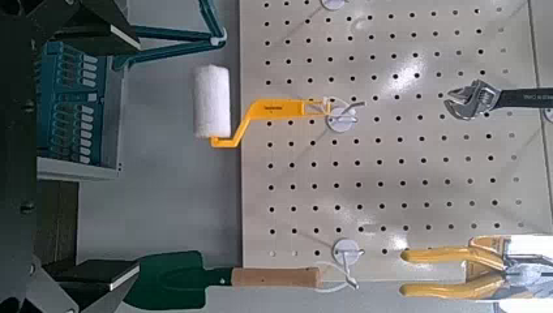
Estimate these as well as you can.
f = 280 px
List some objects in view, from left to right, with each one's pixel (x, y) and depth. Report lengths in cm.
- yellow paint roller: [211, 108], 30.6 cm
- white round hook: [337, 120], 37.8 cm
- white round hook: [346, 251], 36.3 cm
- white pegboard: [410, 174], 36.9 cm
- yellow handled pliers: [532, 275], 26.9 cm

